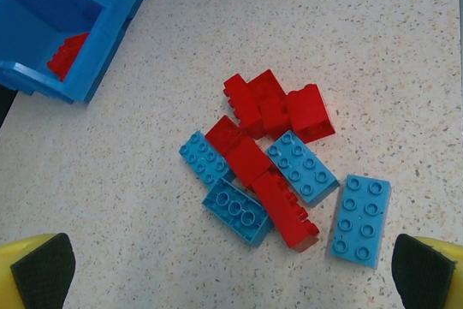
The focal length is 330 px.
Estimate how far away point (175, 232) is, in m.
0.342
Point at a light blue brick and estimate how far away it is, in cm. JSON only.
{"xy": [308, 175], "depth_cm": 27.9}
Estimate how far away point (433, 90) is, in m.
0.278
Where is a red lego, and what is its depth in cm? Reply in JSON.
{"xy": [310, 121], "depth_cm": 28.6}
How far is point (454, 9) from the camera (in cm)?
29.7
